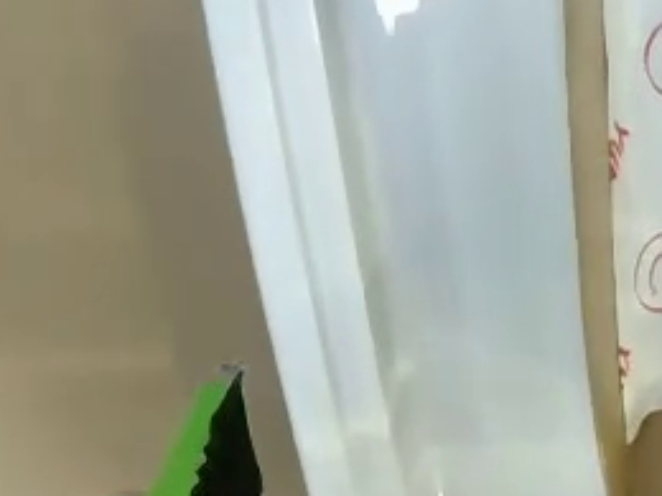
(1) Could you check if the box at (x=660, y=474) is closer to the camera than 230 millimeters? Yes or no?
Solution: Yes
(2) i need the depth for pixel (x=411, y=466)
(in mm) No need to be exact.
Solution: Roughly 196 millimeters
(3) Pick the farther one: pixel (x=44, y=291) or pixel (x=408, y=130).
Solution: Pixel (x=44, y=291)
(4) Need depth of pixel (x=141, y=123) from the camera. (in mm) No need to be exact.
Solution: Roughly 194 millimeters
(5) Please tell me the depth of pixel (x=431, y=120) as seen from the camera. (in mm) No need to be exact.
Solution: Roughly 173 millimeters
